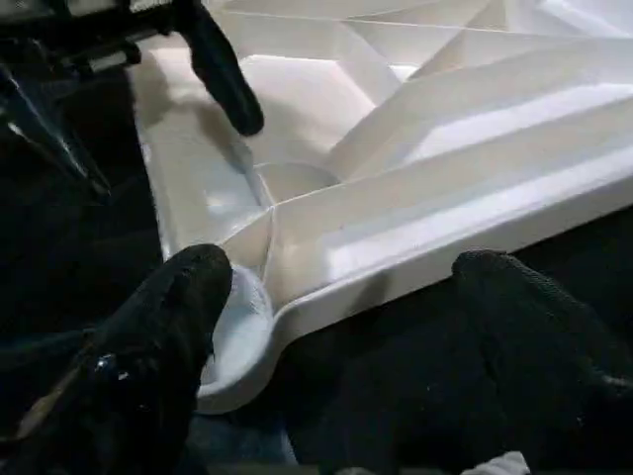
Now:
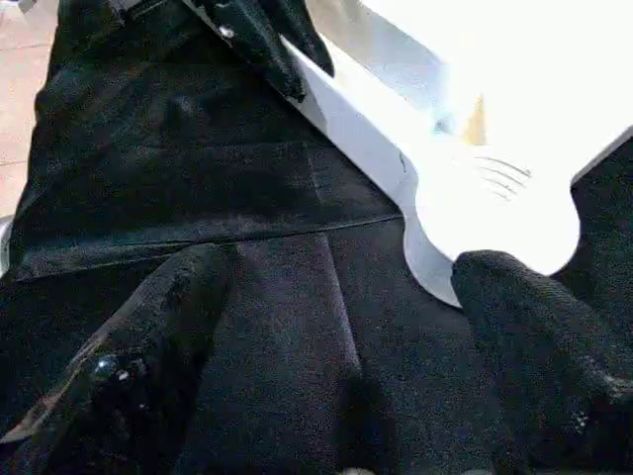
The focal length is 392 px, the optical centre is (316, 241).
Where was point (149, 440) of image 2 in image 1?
on the gripper
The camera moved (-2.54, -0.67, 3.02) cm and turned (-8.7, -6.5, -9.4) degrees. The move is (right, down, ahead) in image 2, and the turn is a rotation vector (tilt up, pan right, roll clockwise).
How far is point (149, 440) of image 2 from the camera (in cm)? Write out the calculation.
Same point in image 1: it moves with the camera, so can't triangulate
Estimated depth ≈ 6.9 cm
